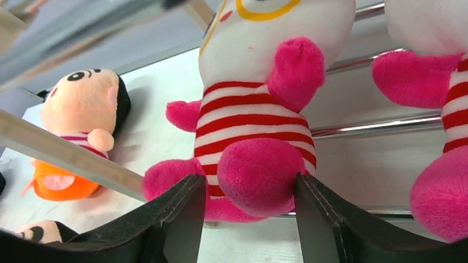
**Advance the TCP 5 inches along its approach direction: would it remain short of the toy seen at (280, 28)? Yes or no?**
No

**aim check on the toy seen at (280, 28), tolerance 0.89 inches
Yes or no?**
No

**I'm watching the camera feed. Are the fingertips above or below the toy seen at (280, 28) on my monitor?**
Below

